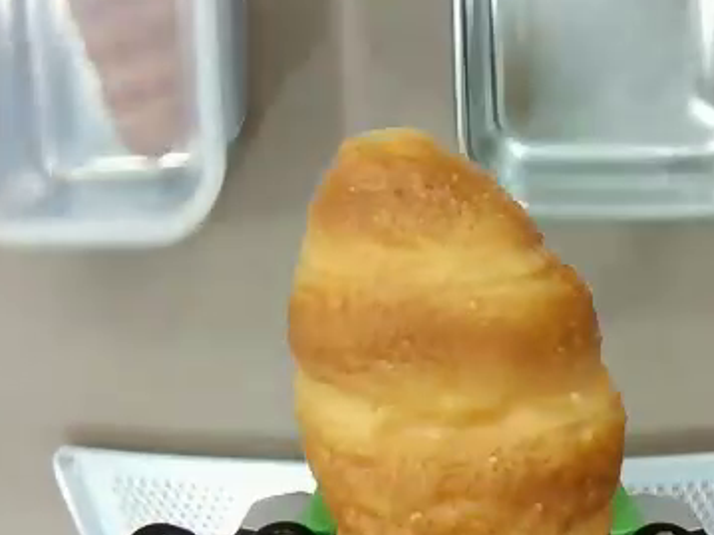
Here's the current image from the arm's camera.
1. What depth would a depth sensor at the camera report for the bread at column 450, row 392 (millimeters)?
91 millimeters.
2. So which is further, point column 219, row 343 or point column 303, row 98?
Point column 219, row 343.
3. How far into the scene is point column 56, row 287, counting from the camera (millimeters)?
357 millimeters.
